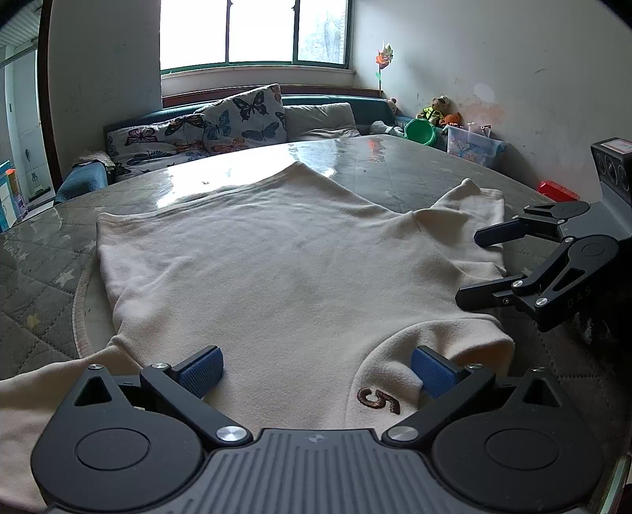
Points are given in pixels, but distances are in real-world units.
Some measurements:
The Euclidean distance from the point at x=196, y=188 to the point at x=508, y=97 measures 2.28 m.
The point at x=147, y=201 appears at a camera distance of 0.34 m.
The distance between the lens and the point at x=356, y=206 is 0.32 m.
